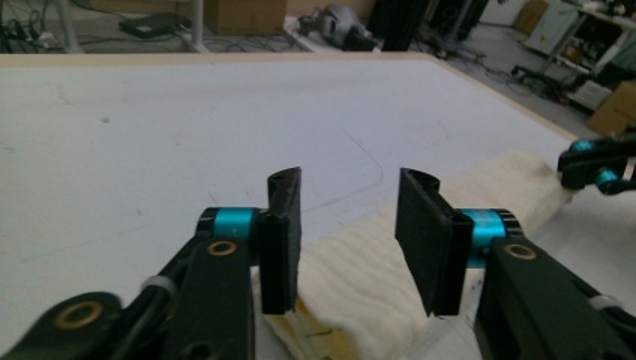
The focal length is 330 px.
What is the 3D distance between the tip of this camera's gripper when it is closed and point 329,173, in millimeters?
147

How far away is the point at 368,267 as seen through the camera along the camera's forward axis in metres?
0.17

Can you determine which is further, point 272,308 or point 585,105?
point 585,105

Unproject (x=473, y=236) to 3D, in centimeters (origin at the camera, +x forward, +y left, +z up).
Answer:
(7.4, -3.6, -1.3)

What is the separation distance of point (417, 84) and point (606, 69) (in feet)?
11.17

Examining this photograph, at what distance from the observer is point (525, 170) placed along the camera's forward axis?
0.925 ft

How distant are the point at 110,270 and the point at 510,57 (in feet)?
14.95

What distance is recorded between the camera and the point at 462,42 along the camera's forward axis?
363.4cm

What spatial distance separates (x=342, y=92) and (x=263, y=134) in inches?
5.62

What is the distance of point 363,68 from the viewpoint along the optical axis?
465 mm

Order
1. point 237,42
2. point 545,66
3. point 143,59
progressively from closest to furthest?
1. point 143,59
2. point 237,42
3. point 545,66

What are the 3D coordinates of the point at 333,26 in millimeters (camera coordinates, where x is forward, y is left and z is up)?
(2360, -112, 1119)

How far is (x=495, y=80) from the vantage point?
294.5 centimetres

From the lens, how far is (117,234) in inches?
6.91

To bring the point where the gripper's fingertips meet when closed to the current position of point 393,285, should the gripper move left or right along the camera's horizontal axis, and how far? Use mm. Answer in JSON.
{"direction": "right", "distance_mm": 28}

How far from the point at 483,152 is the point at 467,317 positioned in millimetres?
219

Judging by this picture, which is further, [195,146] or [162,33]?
[162,33]

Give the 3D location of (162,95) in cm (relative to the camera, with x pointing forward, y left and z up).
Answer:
(29.0, 13.9, 7.6)

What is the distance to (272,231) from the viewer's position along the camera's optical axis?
0.238ft

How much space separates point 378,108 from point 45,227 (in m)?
0.31

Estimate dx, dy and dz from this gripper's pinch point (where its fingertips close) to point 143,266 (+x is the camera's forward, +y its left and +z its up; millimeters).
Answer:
(52, 99, -37)

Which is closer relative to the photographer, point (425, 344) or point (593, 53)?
point (425, 344)

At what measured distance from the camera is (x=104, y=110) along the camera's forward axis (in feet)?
0.83

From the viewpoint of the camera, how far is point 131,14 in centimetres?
204.8

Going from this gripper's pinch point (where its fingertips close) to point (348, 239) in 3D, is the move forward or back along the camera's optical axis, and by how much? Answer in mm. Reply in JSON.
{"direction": "forward", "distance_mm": 72}

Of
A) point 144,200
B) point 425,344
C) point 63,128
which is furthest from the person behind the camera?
point 63,128

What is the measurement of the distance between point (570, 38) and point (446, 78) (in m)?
4.19
